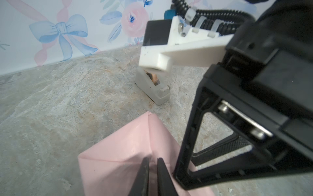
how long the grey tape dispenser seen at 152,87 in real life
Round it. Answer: About 12 centimetres.
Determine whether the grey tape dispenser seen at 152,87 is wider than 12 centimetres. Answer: Nope.
